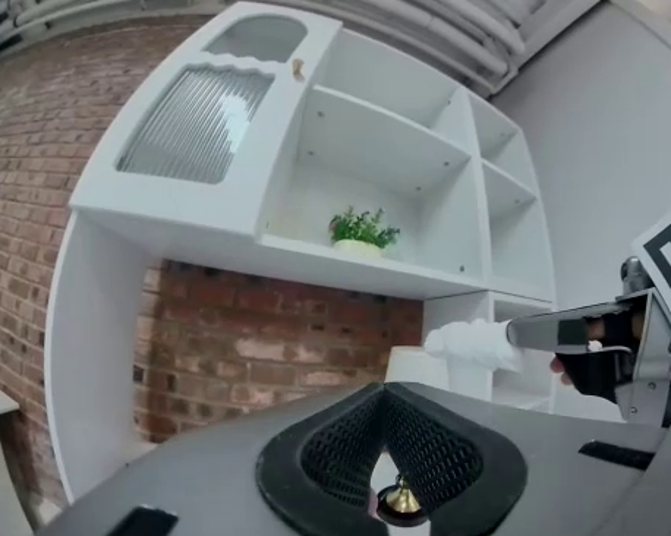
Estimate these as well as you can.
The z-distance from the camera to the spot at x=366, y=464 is 8 centimetres.
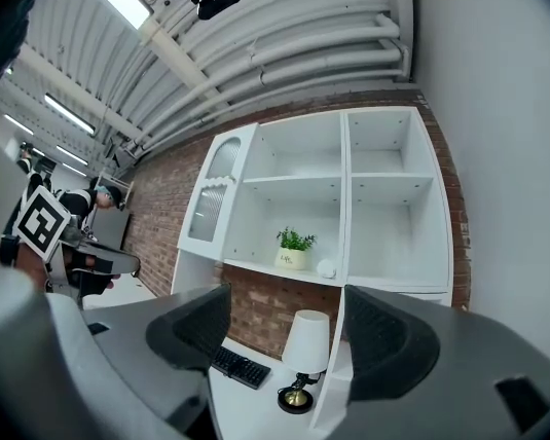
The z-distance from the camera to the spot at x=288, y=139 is 74 centimetres.
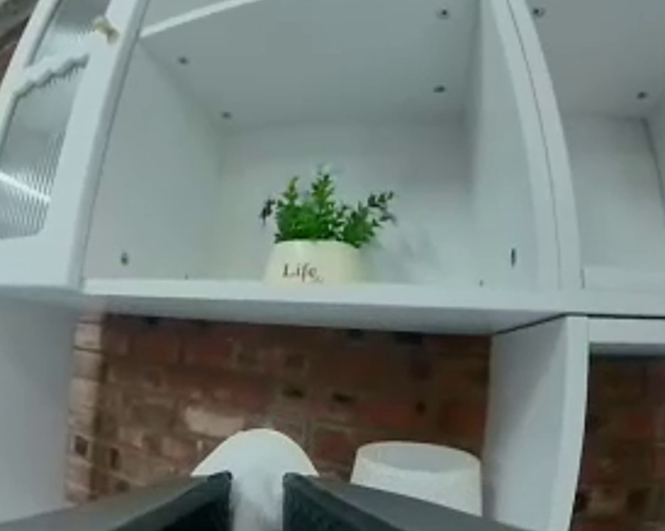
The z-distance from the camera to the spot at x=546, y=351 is 25 centimetres.
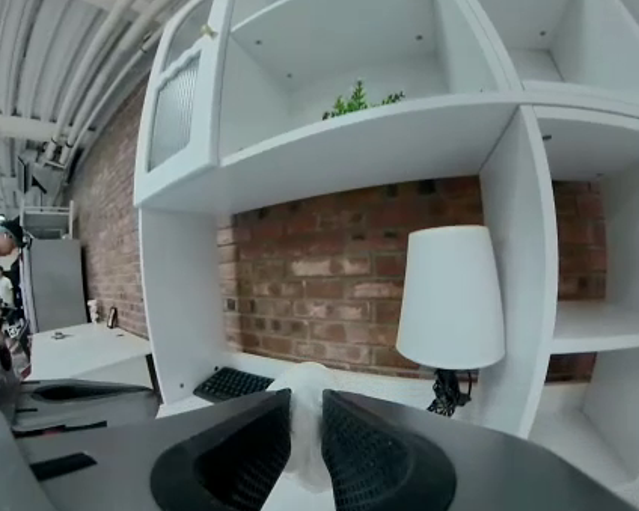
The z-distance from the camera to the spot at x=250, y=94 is 42 centimetres.
